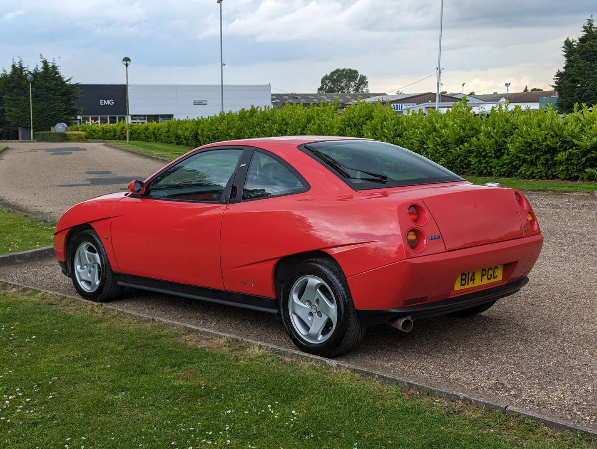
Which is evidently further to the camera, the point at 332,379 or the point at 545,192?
the point at 545,192

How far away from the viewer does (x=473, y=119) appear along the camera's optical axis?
15.2 m

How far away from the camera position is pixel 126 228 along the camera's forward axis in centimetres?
598

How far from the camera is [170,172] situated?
592 cm

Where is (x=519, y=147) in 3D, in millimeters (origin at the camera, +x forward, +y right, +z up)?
(14055, 4621, 1616)

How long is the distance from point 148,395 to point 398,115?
563 inches

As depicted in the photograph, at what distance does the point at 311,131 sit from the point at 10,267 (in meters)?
12.5

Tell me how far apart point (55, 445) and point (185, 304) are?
3.02 m

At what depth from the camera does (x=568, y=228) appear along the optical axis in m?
9.90

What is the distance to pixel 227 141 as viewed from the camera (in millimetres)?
5508

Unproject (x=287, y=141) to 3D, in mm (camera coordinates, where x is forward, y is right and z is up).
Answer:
(5285, -84, 653)

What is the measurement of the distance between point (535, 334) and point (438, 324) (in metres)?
0.76

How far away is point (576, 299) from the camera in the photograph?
20.2 feet

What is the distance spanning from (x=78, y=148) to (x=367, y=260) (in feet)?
115

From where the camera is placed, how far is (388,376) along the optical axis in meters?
4.08

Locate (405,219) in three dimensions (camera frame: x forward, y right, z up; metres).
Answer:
(4.16, 0.66, 0.03)

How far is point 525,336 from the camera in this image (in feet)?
16.7

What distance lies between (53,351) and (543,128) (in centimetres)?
1142

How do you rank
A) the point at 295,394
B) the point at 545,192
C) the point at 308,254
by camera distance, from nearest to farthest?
the point at 295,394 < the point at 308,254 < the point at 545,192

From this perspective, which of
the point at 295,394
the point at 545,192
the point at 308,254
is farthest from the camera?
the point at 545,192

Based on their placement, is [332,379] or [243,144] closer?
[332,379]

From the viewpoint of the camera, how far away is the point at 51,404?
386 centimetres
